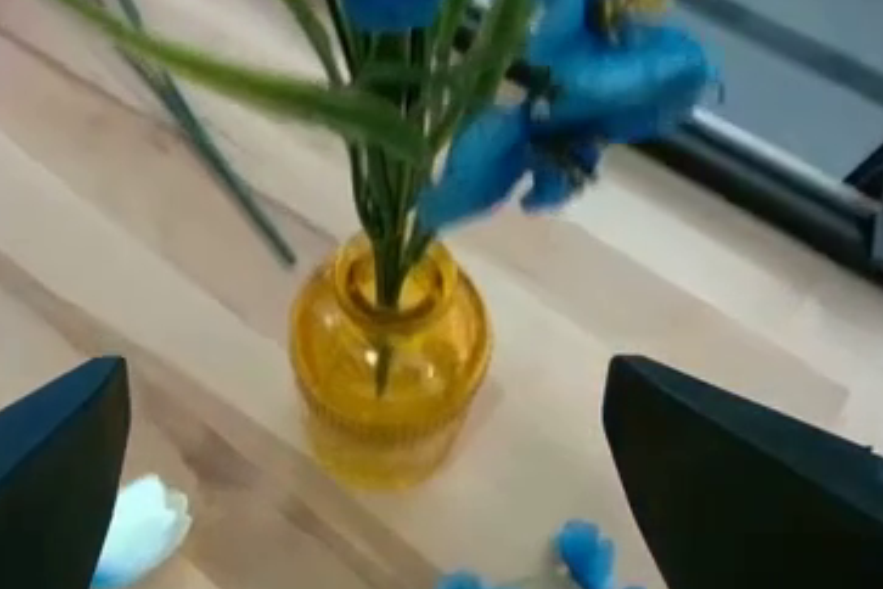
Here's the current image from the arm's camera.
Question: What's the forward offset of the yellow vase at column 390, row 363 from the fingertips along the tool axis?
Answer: 4.6 inches.

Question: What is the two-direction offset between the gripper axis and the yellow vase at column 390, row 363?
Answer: 0.3 inches right, 2.1 inches down.

